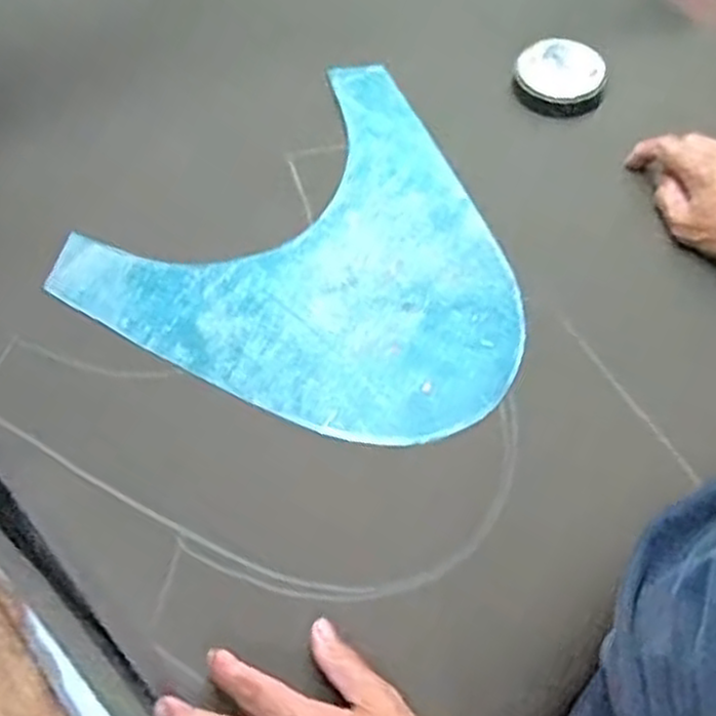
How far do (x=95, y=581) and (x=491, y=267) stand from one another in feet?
1.17

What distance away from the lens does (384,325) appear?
572mm

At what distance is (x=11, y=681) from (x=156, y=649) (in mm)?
88

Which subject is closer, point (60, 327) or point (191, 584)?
point (191, 584)

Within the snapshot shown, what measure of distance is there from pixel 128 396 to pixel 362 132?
0.30 meters

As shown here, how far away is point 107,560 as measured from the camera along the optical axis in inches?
19.41

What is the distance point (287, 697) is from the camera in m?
0.42

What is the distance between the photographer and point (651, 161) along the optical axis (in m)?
0.62

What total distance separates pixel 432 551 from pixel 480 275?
0.21 metres

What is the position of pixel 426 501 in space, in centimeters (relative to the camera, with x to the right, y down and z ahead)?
(4.8, 10.0, 55.0)

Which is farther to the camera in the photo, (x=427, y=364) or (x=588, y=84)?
(x=588, y=84)

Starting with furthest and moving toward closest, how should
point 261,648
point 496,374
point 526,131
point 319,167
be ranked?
point 526,131 → point 319,167 → point 496,374 → point 261,648

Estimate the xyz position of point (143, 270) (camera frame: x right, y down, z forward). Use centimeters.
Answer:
(-16.5, -6.8, 59.2)

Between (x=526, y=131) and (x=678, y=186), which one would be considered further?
(x=526, y=131)

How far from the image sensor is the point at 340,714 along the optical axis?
41.8 cm

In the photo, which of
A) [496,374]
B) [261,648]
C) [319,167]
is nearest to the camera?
[261,648]

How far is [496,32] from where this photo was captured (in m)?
0.81

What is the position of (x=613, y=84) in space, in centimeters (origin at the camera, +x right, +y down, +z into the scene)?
(25.7, -27.4, 77.9)

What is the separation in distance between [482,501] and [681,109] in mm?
473

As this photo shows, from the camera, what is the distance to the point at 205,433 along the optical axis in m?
0.55

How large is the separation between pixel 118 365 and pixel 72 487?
0.09 m

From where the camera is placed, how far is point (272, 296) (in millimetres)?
584

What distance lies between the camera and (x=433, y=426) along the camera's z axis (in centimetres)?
53.9
